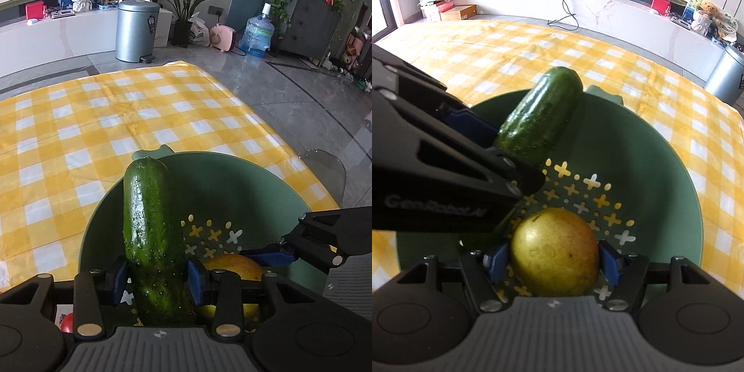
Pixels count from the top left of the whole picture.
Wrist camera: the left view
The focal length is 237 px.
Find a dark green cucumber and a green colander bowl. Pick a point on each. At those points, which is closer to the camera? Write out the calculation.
Dark green cucumber: pixel (150, 234), depth ≈ 13.2 cm
Green colander bowl: pixel (253, 183), depth ≈ 20.8 cm
Compare the depths: 13.2 < 20.8
Closer: dark green cucumber
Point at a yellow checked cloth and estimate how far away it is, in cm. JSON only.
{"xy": [31, 152], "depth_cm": 27.7}
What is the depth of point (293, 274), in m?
0.191
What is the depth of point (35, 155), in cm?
27.5
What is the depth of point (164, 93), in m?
0.386
